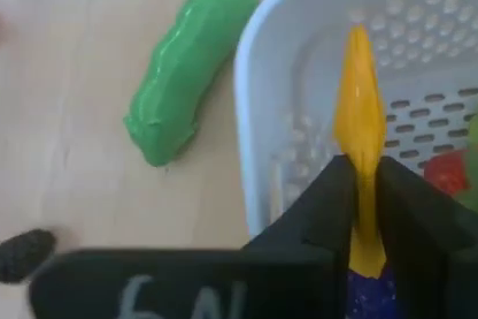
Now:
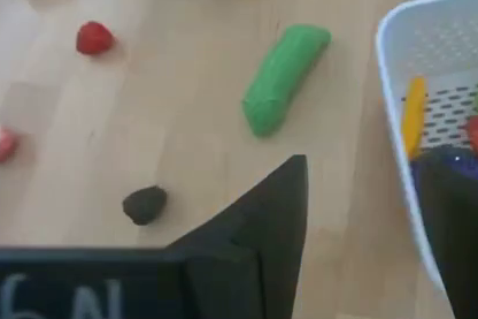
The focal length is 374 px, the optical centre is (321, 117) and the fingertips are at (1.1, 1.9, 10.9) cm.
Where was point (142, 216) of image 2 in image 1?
[12, 271]
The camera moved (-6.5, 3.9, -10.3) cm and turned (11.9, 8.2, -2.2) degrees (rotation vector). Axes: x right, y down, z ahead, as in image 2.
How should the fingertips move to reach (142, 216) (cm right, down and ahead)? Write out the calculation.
Same point in image 1: (12, 271)
Lens distortion: small
Corrected for the turn = (12, 271) rotated by (-11.9, -8.2, 2.2) degrees = (-152, 390)
Shift in x = -152 − 142 = -294 px
Pixels from centre = -152 − 321 = -473 px
Depth = (focal length × move right − pixels from centre × move ahead) / shift = (374 × (-6.5) − (-473) × (-10.3)) / (-294) = (-2431 − 4871.9) / (-294) = -7302.9 / (-294) = 24.8 cm
Right of the camera = (x − centre x) × depth / focal length = (142 − 321) × 24.8 / 374 = -11.9 cm
Down from the camera = (y − centre y) × depth / focal length = (216 − 117) × 24.8 / 374 = 6.6 cm
Offset = (right, down, depth) − fingertips = (-11.9, 6.6, 24.8) − (1.1, 1.9, 10.9) = (-13.0, 4.7, 13.9) cm
Would the fingertips close on that exact spot? no
